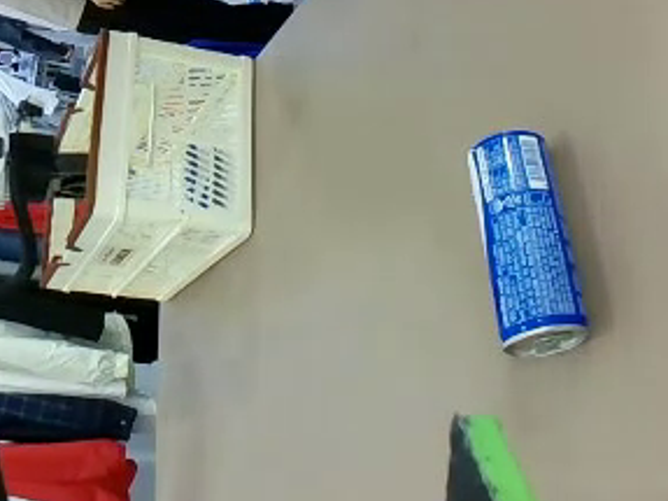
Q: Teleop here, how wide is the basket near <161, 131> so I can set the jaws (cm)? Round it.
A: The width across the basket near <161, 131> works out to 20 centimeters.
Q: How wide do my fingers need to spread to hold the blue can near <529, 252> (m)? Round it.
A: The width across the blue can near <529, 252> works out to 0.05 meters.
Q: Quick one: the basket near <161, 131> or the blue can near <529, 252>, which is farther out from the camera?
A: Between the blue can near <529, 252> and the basket near <161, 131>, the more distant from the lens is the basket.
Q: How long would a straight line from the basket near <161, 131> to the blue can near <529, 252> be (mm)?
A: Taking depth into account, the basket near <161, 131> and the blue can near <529, 252> are 620 millimeters apart.
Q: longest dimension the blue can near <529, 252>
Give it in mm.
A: The physical length of the blue can near <529, 252> comes to roughly 139 millimeters.
